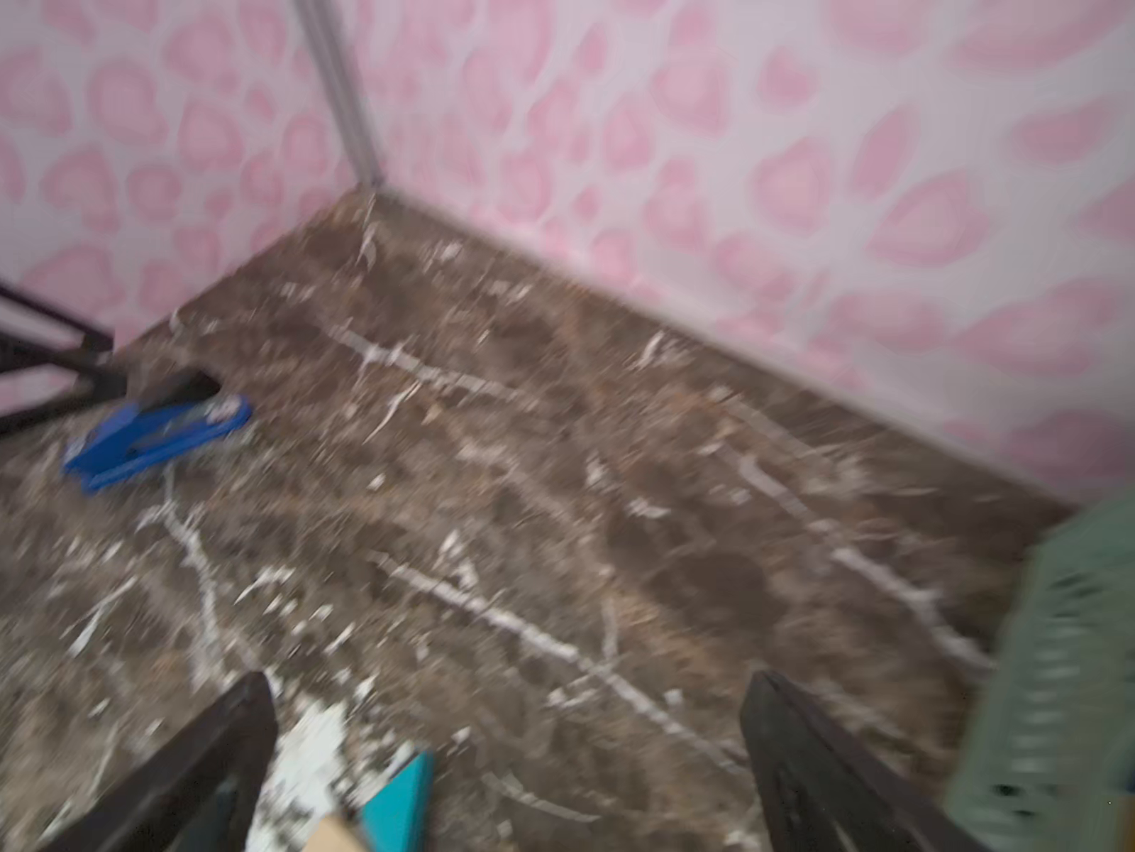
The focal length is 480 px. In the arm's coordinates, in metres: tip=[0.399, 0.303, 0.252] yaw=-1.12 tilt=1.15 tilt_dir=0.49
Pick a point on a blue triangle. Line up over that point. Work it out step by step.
Blue triangle: at (396, 811)
Spot straight below the gripper: (549, 796)
Gap right in the picture ≈ -0.081 m
Gap up in the picture ≈ -0.007 m
Picture right, in the arm's axes = (cos(yaw), sin(yaw)) = (cos(-1.12), sin(-1.12)) = (0.436, -0.900)
Picture up, in the arm's axes = (-sin(yaw), cos(yaw)) = (0.900, 0.436)
Move = gap right · picture right + gap up · picture up = -0.081 · (0.436, -0.900) + (-0.007) · (0.900, 0.436) = (-0.042, 0.070) m
Target = tip + move = (0.399, 0.303) + (-0.042, 0.070) = (0.357, 0.373) m
Distance to move = √((-0.042)² + 0.070²) = 0.082 m
Already lined up (within 0.02 m)? 0.082 ≥ 0.02, so no
